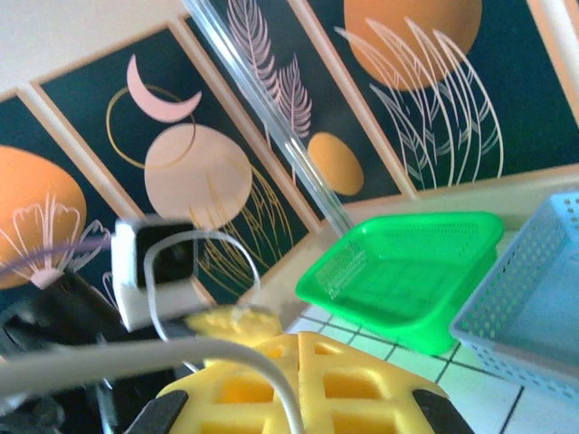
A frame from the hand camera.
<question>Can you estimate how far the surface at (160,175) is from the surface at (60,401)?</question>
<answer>Somewhere around 0.596 meters.</answer>
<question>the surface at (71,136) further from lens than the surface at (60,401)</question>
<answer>yes</answer>
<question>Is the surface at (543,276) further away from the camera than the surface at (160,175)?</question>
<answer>no</answer>
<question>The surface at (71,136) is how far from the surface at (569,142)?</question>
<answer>It's about 0.863 meters.</answer>
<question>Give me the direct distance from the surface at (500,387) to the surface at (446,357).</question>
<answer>About 0.086 meters apart.</answer>
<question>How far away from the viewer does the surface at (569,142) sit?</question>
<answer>Estimated at 0.500 meters.</answer>
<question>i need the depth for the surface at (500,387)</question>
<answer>That's 0.425 meters.</answer>
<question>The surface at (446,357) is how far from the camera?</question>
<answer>Around 0.506 meters.</answer>
